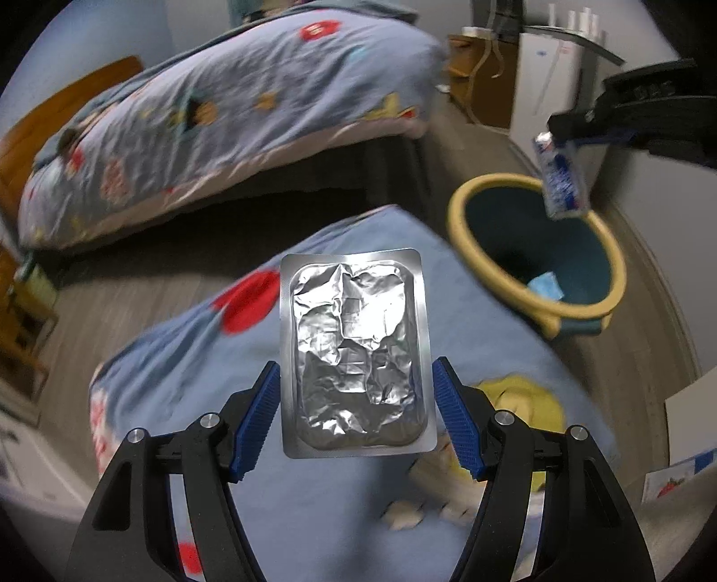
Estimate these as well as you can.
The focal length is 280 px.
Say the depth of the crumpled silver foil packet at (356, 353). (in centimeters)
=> Roughly 10.9 centimeters.
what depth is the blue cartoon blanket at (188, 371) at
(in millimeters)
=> Looks like 246 millimeters.
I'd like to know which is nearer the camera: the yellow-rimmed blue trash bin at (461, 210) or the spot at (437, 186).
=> The yellow-rimmed blue trash bin at (461, 210) is closer to the camera.
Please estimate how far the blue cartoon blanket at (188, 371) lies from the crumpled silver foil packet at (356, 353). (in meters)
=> That's roughly 0.235 meters.
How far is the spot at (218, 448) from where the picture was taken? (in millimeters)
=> I'd estimate 61 millimeters.
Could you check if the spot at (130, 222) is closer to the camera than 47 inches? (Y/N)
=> Y
